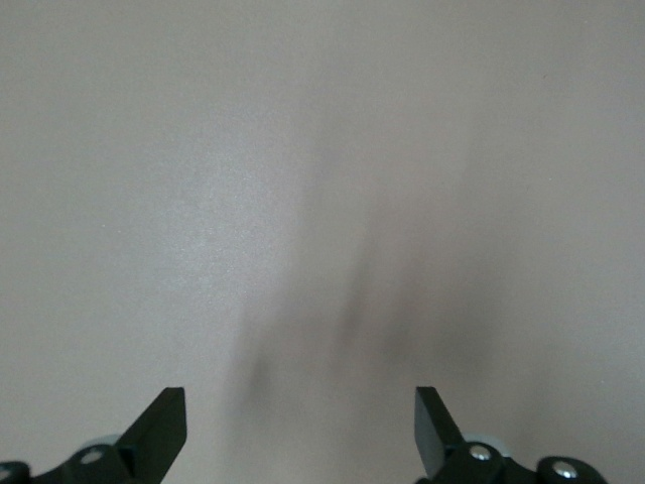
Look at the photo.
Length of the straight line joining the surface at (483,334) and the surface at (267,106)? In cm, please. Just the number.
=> 19.6
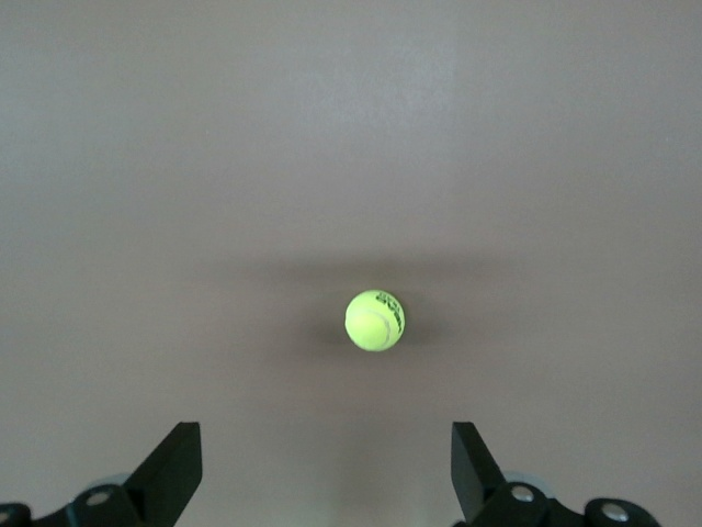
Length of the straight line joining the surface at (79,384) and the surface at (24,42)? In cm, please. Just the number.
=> 41.0
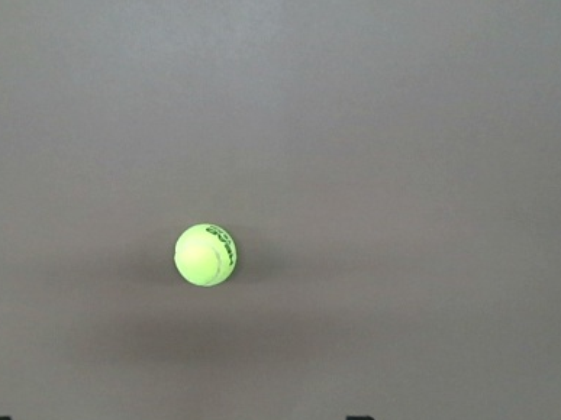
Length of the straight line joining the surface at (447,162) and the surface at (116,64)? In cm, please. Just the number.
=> 37.4
